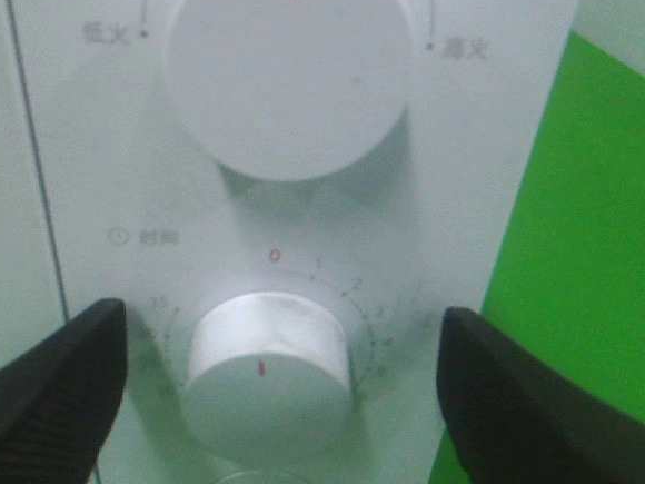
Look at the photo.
[INFO] vertical error from the gripper's centerline to the smooth round white knob @ <268, 388>, wrist view: Down by 0.6 cm
[INFO] the smooth round white knob @ <268, 388> left-right offset relative to the gripper: Left by 0.5 cm
